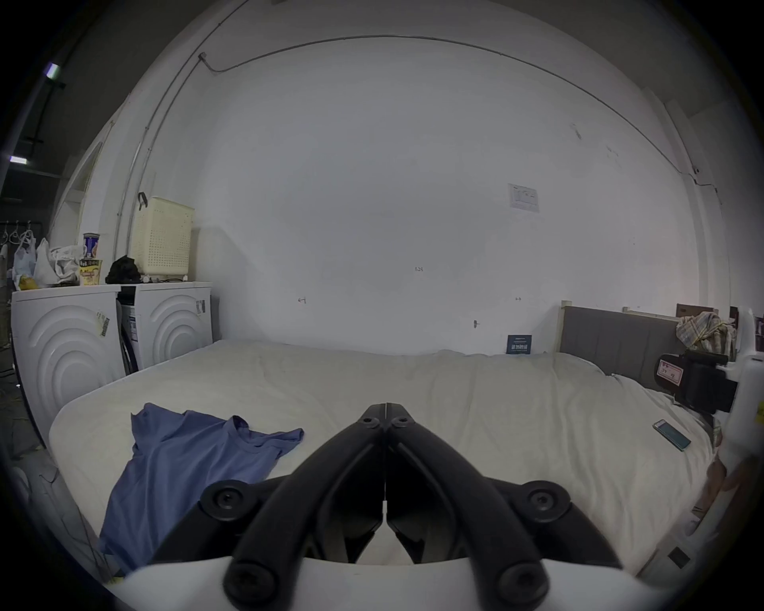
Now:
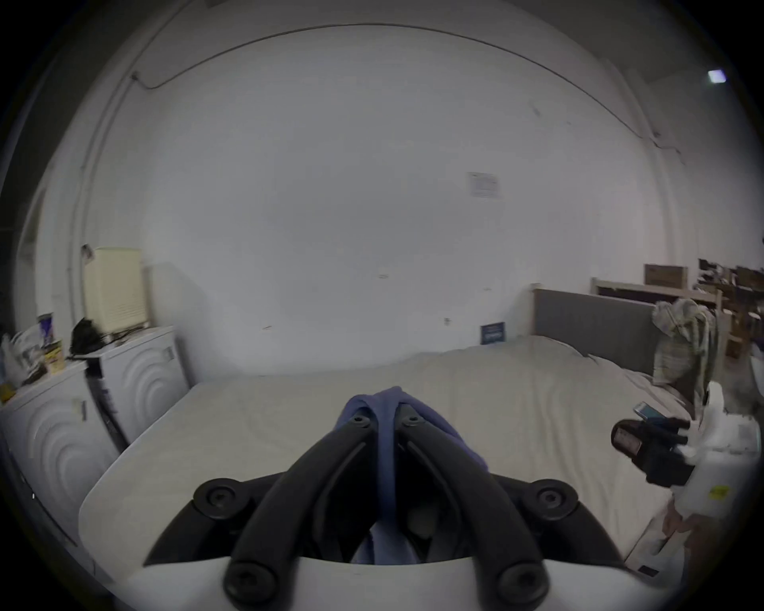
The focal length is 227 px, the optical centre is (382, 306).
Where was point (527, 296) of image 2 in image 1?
[557, 312]
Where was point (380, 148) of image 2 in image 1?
[431, 153]
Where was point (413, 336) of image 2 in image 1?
[440, 332]
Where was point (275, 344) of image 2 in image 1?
[305, 317]
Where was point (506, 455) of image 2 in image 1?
[517, 444]
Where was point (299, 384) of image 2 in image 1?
[320, 355]
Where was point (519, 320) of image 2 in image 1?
[546, 336]
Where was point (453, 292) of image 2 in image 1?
[484, 295]
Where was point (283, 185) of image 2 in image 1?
[338, 173]
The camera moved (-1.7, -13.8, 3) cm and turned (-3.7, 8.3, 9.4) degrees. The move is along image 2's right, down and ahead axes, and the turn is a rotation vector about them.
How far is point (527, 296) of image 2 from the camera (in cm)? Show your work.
Match in image 1: (557, 312)
Lens distortion: too large to triangulate
Estimated depth ≈ 126.4 cm
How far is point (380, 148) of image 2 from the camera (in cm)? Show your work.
Match in image 1: (431, 153)
Lens distortion: too large to triangulate
Estimated depth ≈ 107.2 cm
